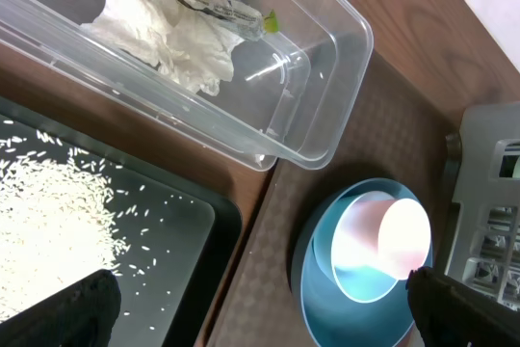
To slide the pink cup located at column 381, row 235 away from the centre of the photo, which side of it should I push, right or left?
Left
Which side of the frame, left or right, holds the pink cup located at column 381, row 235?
Right
